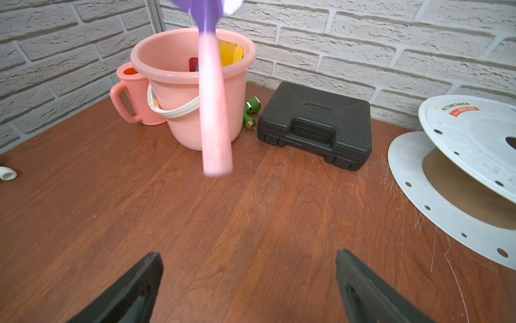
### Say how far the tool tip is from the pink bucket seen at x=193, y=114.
28.4 cm.

